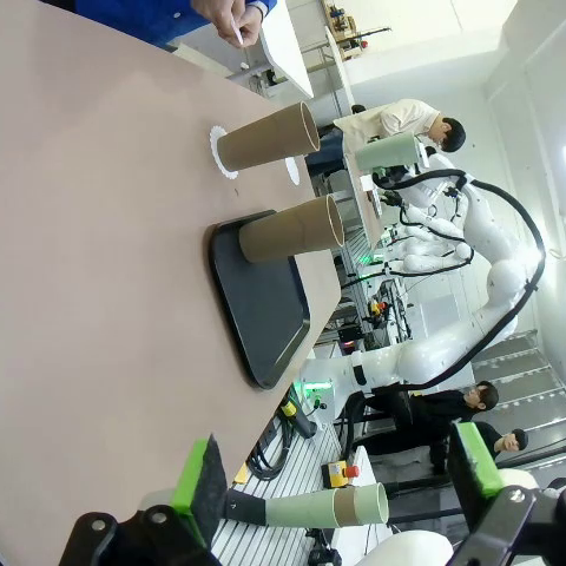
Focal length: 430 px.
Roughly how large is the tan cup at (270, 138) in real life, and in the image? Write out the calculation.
Real size ≈ 16.5 cm
Opposite edges: (219, 156), (314, 124)
Apparent size = sqrt((314 - 219)^2 + (156 - 124)^2) = 100 px
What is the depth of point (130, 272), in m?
0.406
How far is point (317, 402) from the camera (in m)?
1.168
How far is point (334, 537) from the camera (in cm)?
102.7
